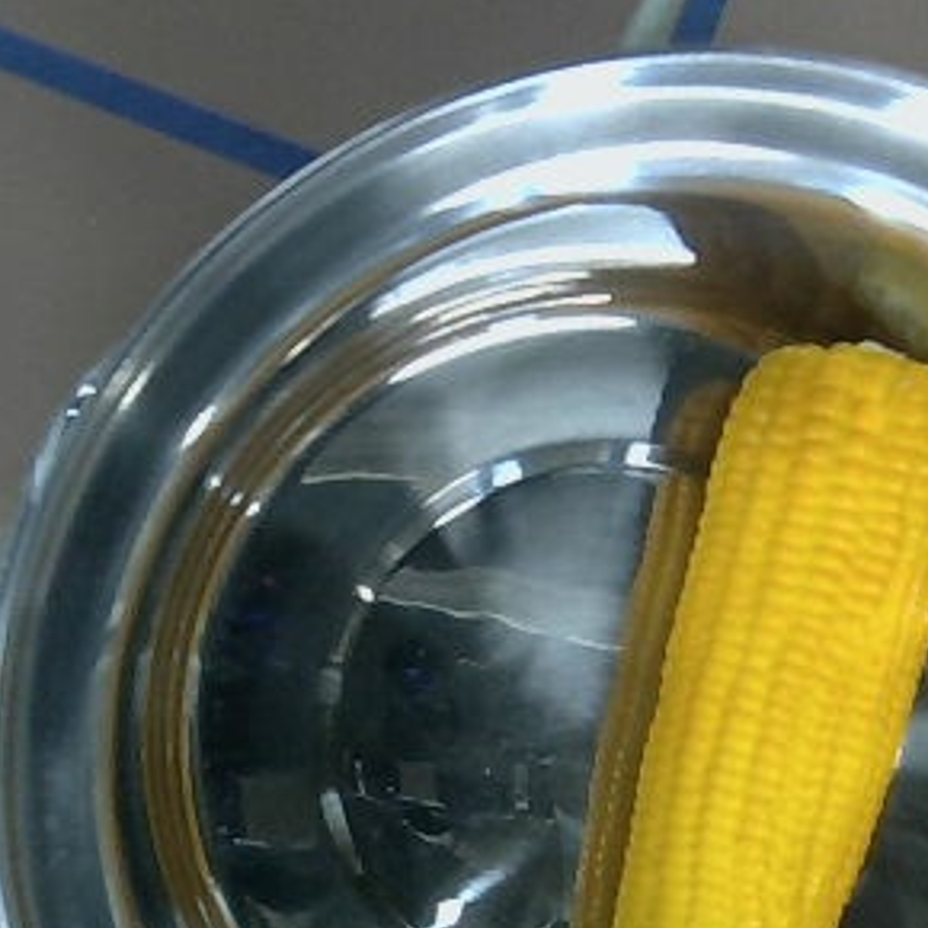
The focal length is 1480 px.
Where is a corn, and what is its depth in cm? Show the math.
Position in the image: (840, 491)
Edge pixels: (644, 748), (876, 813)
Apparent size = √((876 - 644)² + (813 - 748)²) = 241 px
Actual size ≈ 4.6 cm
Depth = focal length × actual size / apparent size = 1480 × 4.6 / 241 = 28.2 cm
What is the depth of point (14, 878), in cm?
24.7
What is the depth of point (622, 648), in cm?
33.8
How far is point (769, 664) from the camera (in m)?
0.287
